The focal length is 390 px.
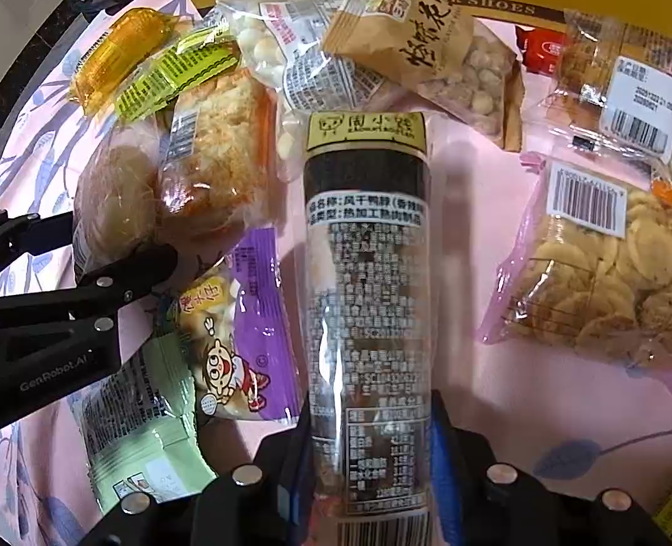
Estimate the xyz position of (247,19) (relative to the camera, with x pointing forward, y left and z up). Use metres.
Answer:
(0.152, 0.045, 0.121)

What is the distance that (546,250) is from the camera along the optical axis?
0.386 ft

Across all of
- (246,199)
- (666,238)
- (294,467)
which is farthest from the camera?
(246,199)

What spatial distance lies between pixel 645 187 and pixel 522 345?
10.2 cm

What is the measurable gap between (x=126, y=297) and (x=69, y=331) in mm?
38

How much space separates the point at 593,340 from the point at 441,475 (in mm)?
79

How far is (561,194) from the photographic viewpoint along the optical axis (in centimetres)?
11.8

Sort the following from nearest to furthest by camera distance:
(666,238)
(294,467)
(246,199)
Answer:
(294,467)
(666,238)
(246,199)

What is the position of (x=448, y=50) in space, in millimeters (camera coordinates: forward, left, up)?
(138, -44, 95)

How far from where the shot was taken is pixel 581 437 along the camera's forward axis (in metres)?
0.115

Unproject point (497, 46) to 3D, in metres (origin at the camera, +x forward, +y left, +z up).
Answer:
(0.148, -0.072, 0.109)

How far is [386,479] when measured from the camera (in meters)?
0.087

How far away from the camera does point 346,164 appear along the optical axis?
0.357 ft

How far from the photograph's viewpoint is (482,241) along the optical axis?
0.485 ft

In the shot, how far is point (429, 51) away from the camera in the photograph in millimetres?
134

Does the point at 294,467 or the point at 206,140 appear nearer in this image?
the point at 294,467

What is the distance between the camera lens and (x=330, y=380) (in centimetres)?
9.6

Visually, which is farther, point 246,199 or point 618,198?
point 246,199

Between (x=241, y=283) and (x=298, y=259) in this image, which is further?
(x=298, y=259)

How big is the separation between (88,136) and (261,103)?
0.183 m

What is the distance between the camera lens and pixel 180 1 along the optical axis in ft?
0.900

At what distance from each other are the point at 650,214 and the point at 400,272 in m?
0.104

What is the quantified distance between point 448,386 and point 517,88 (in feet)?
0.481
